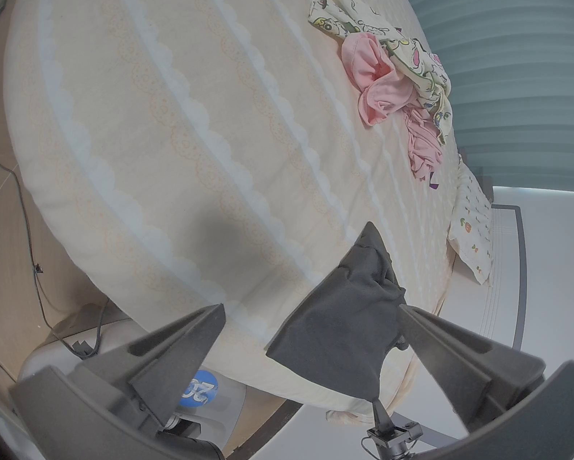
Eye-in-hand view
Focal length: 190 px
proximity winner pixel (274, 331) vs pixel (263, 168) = pixel (263, 168)
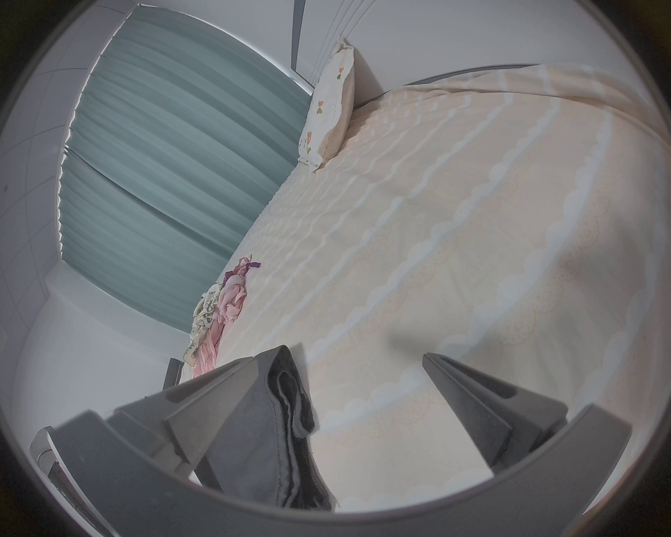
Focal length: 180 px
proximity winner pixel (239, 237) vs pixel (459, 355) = pixel (459, 355)
